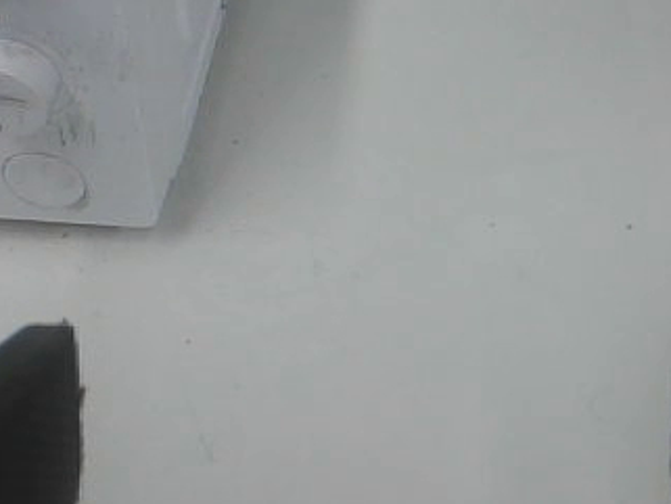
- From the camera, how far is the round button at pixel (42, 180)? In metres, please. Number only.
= 0.462
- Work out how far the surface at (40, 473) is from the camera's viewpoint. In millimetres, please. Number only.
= 110
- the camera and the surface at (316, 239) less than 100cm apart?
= Yes.
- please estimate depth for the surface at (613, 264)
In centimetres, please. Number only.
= 48.8
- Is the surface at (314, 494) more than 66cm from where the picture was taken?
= No.
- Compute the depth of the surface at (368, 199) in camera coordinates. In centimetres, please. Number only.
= 51.4
